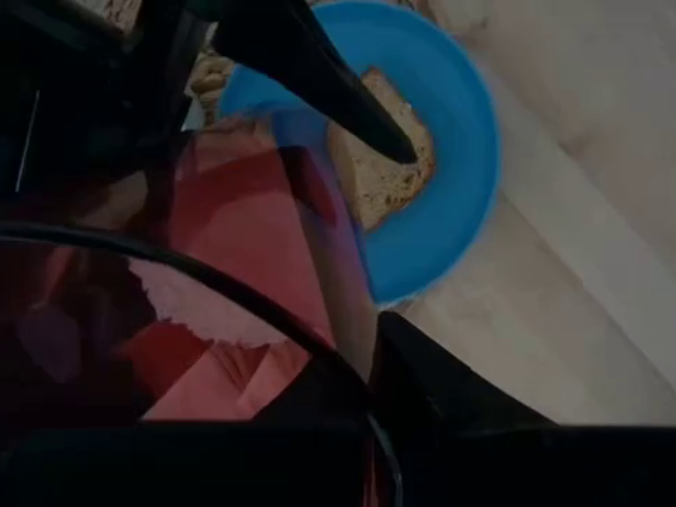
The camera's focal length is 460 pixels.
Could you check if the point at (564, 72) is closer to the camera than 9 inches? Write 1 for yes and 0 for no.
0
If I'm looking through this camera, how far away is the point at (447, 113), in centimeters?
Its depth is about 30.5 centimeters.
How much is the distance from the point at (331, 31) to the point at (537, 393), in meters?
Around 0.301 meters.
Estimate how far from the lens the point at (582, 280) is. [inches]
It's about 12.5 inches away.
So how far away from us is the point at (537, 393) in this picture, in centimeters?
About 34.3 centimeters from the camera.
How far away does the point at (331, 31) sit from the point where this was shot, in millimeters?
That's 306 millimeters.
